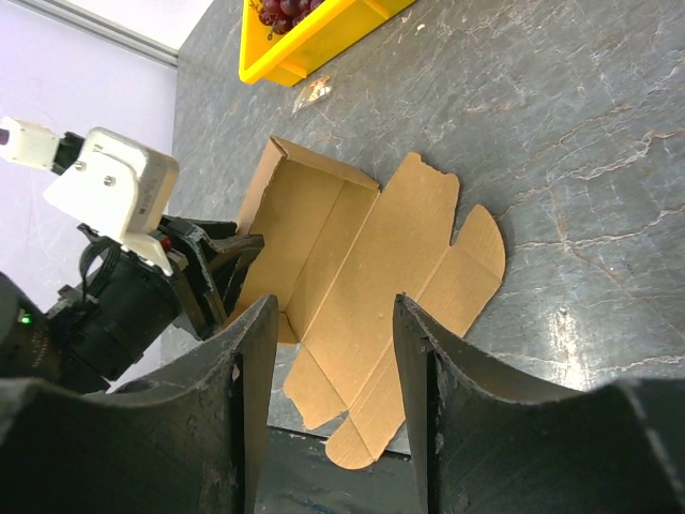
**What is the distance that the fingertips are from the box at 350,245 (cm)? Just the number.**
24.4

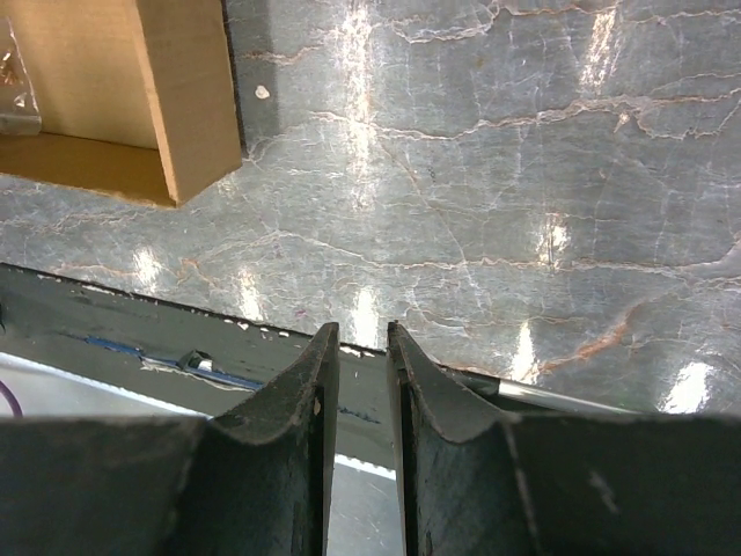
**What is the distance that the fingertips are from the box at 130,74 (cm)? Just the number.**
19.4

